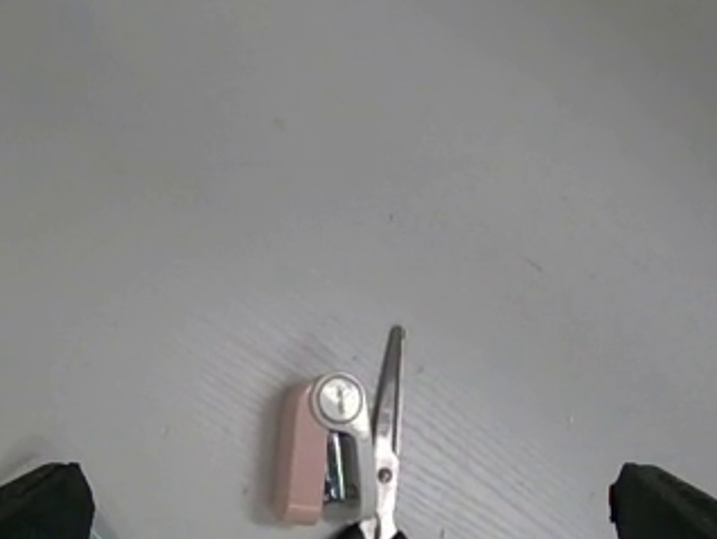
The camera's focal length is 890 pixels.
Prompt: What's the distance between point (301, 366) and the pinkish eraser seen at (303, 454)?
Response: 4.6 cm

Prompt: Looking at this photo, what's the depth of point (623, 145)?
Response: 50.2 cm

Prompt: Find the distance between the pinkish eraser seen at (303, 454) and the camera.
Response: 36.6 cm

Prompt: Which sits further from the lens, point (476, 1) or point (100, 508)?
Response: point (476, 1)

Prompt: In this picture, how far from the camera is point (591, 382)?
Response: 45.7 cm

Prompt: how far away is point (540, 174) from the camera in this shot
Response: 47.5 cm

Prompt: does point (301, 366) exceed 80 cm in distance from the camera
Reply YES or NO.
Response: NO

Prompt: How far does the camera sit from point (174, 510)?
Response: 36.1 cm

